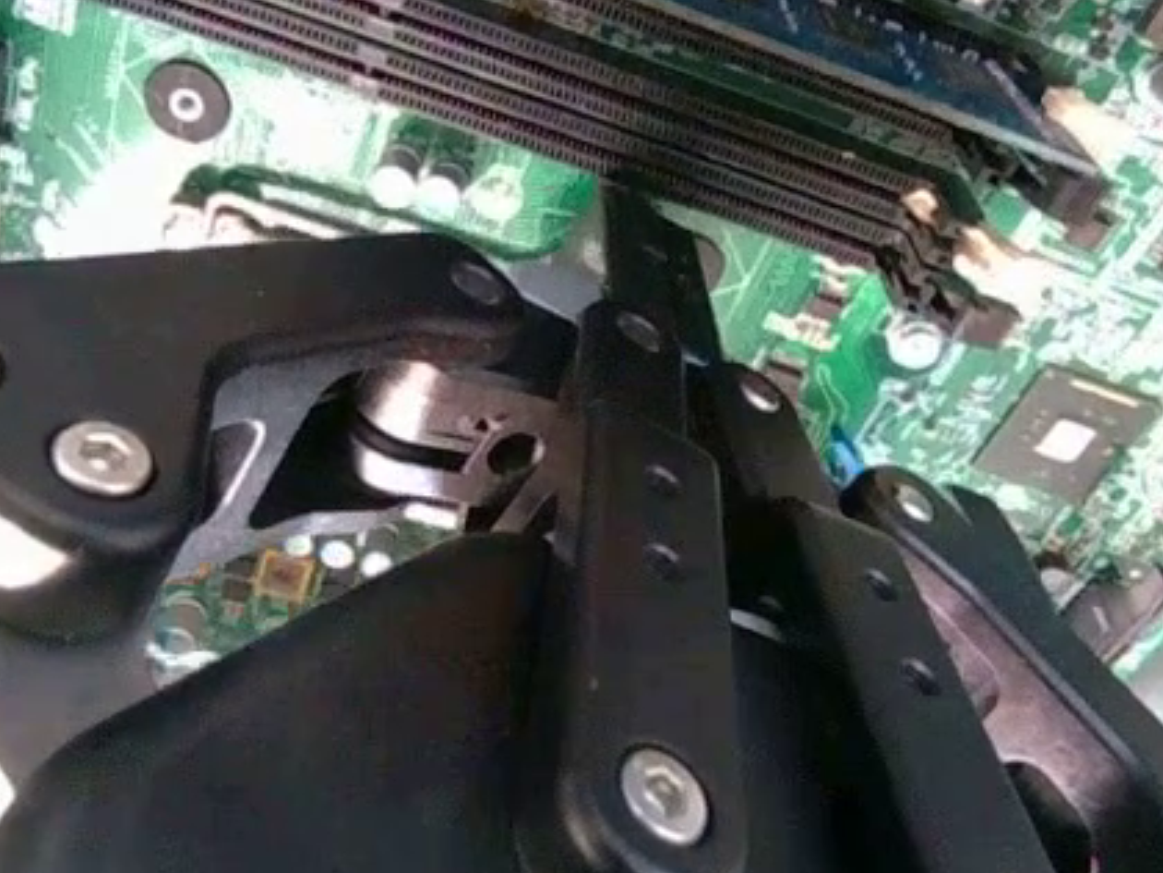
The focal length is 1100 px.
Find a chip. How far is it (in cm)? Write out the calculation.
Location: (1067, 430)
Edges: (1029, 486), (1107, 385)
Size in pixels = √((1107 − 1029)² + (486 − 385)²) = 128 px
Physical size ≈ 2.2 cm
Distance = focal length × physical size / size in pixels = 1100 × 2.2 / 128 = 18.9 cm
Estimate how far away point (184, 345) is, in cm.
8.7
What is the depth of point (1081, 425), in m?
0.179
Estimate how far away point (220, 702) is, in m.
0.067
